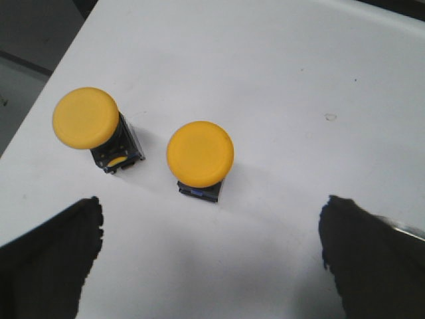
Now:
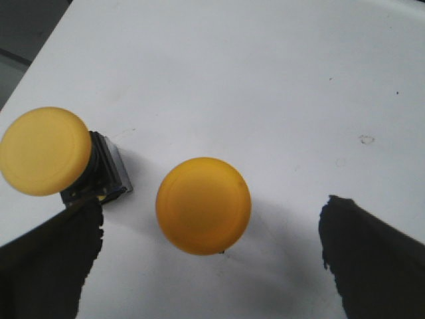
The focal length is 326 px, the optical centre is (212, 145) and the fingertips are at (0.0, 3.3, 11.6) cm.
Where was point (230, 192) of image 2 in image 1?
[218, 143]
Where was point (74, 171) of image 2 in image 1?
[107, 133]
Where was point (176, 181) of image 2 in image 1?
[181, 136]
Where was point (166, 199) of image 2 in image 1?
[173, 149]
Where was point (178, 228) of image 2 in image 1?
[182, 168]
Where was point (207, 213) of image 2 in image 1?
[203, 158]
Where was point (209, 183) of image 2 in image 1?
[204, 137]
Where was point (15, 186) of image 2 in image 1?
[65, 142]
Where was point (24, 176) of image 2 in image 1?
[71, 135]
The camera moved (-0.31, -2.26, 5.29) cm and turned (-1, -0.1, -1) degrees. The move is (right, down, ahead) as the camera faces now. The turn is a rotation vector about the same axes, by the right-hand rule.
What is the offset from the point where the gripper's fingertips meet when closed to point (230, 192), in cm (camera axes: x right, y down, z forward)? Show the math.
Same point in image 1: (218, 143)
Lens distortion: small
Without the rotation = (218, 143) rotated by (1, 0.1, 1) degrees = (219, 137)
Disparity in y = 137 - 192 = -55 px
Pixels from centre = 137 - 145 = -8 px
Depth = (focal length · move down - pixels from centre · move ahead) / disparity = (326 · (-2.26) - (-8) · 5.29) / (-55) = (-736.76 - (-42.32)) / (-55) = -694.44 / (-55) = 12.6 cm
Right of the camera = (x - centre x) · depth / focal length = (230 - 212) · 12.6 / 326 = 0.7 cm
Down from the camera = (y - centre y) · depth / focal length = (192 - 145) · 12.6 / 326 = 1.8 cm
Offset = (right, down, depth) - fingertips = (0.7, 1.8, 12.6) - (0.0, 3.3, 11.6) = (0.7, -1.5, 1.0) cm
If I closed now, would that point be between the fingertips? maybe
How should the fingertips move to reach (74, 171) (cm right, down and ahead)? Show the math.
Same point in image 1: (107, 133)
Lens distortion: small
Without the rotation = (107, 133) rotated by (1, 0.1, 1) degrees = (108, 125)
Disparity in y = 125 - 171 = -46 px
Pixels from centre = 125 - 145 = -20 px
Depth = (focal length · move down - pixels from centre · move ahead) / disparity = (326 · (-2.26) - (-20) · 5.29) / (-46) = (-736.76 - (-105.8)) / (-46) = -630.96 / (-46) = 13.7 cm
Right of the camera = (x - centre x) · depth / focal length = (74 - 212) · 13.7 / 326 = -5.8 cm
Down from the camera = (y - centre y) · depth / focal length = (171 - 145) · 13.7 / 326 = 1.1 cm
Offset = (right, down, depth) - fingertips = (-5.8, 1.1, 13.7) - (0.0, 3.3, 11.6) = (-5.8, -2.2, 2.1) cm
If I closed now, would that point be between the fingertips? no
